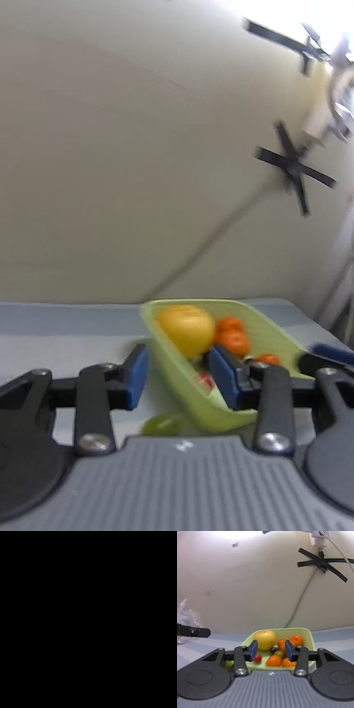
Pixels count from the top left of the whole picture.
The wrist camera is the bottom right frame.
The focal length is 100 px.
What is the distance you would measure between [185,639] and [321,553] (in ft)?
2.388

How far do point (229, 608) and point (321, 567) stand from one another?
410 mm

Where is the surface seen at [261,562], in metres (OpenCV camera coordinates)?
(-0.016, -0.208, 0.329)

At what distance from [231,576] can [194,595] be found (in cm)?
28.4

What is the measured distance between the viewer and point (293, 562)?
301mm

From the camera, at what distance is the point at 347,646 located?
8.60 inches

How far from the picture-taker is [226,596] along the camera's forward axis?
1.367 feet

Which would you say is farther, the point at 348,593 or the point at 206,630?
the point at 348,593

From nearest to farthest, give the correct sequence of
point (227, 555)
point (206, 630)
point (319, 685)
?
1. point (319, 685)
2. point (206, 630)
3. point (227, 555)

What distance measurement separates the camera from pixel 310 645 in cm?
20.7

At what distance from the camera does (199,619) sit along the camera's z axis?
0.508 metres

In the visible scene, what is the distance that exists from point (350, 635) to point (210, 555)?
678 millimetres

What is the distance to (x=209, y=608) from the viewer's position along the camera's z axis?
0.466 meters

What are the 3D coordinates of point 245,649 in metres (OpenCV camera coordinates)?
(-0.021, 0.031, 0.101)

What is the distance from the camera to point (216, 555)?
1.168 ft

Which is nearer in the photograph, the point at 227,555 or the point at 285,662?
the point at 285,662

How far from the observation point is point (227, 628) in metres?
0.476
